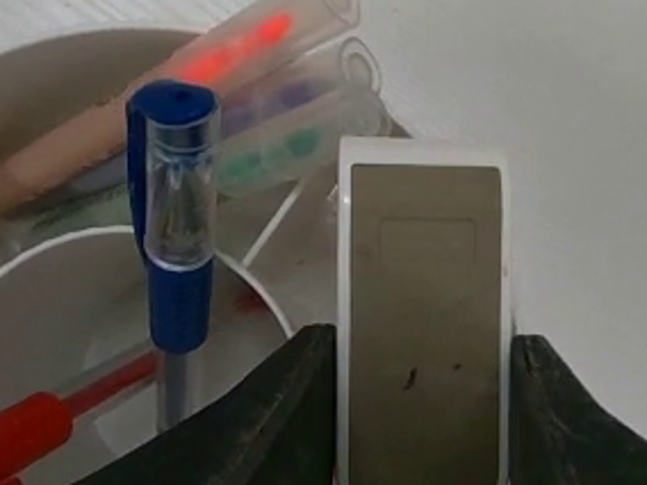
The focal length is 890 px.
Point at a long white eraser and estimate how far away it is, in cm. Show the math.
Location: (424, 301)
Edge pixels: (338, 346), (509, 346)
Size in the image = 509 − 338 = 171 px
Actual size ≈ 2.5 cm
Depth = focal length × actual size ÷ size in the image = 890 × 2.5 ÷ 171 = 13.0 cm
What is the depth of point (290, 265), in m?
0.17
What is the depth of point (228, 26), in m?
0.18
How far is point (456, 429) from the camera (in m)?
0.13
